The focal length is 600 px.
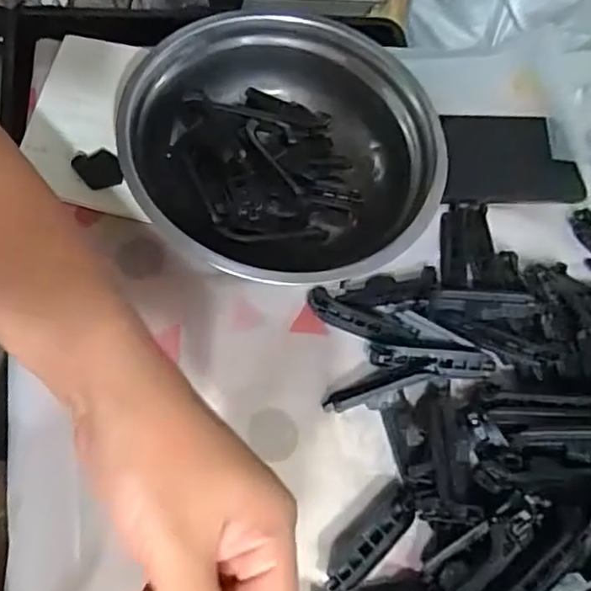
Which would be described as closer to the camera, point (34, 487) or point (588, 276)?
point (34, 487)

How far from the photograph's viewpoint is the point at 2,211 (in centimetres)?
26.5

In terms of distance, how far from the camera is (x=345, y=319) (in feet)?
1.355

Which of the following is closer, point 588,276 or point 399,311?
point 399,311

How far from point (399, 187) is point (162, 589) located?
32.4 cm

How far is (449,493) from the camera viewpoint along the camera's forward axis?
0.365 meters

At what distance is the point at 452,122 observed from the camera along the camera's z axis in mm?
497

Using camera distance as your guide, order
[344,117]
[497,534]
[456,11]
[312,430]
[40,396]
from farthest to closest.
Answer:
[456,11] → [344,117] → [312,430] → [497,534] → [40,396]

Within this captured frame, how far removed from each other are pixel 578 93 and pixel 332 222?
249 mm

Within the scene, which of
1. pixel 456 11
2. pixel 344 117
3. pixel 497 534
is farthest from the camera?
pixel 456 11

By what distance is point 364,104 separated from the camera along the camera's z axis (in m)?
0.436

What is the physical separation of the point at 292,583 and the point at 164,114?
0.315m

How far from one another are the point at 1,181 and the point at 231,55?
21.6cm

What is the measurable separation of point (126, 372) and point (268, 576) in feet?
0.265

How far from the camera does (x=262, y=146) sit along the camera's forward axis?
1.317ft

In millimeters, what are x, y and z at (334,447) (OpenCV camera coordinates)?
(19, 94, 392)

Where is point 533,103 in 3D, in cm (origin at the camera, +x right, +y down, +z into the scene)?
(18.1, -15.5, 51.3)

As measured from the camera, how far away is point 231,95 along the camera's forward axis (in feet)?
1.430

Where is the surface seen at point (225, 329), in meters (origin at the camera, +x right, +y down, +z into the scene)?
(-0.049, 0.021, 0.390)

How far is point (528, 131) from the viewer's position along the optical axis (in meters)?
0.510

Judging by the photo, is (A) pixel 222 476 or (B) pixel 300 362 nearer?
(A) pixel 222 476

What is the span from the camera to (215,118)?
16.46 inches

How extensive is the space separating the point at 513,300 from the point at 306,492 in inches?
7.21
